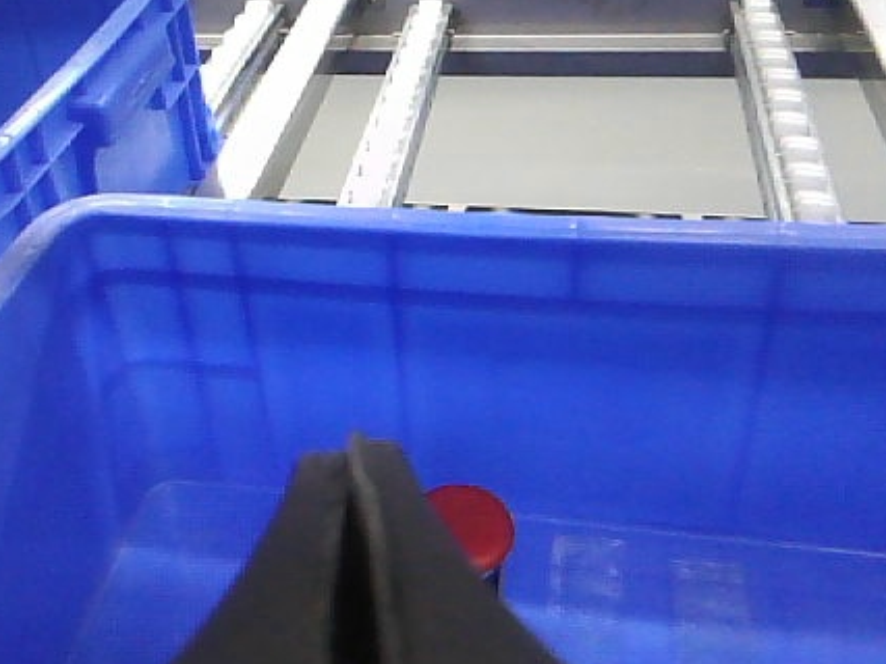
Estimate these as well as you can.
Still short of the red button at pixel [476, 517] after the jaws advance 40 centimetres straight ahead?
no
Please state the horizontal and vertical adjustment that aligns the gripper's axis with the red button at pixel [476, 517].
right 4.9 centimetres / down 15.6 centimetres
